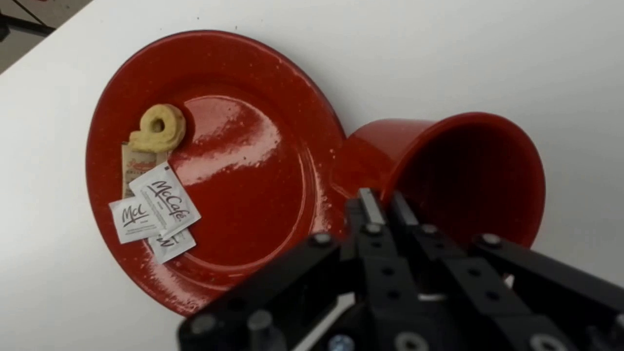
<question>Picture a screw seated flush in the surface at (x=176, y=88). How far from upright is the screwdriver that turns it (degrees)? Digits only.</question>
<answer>33</answer>
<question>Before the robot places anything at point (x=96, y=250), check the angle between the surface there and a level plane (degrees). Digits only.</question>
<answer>0</answer>
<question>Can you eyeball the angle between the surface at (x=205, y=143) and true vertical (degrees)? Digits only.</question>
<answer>89</answer>
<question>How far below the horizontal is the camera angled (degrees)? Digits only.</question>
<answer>71</answer>
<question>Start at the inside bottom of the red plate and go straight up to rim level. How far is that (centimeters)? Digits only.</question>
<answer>2.2</answer>
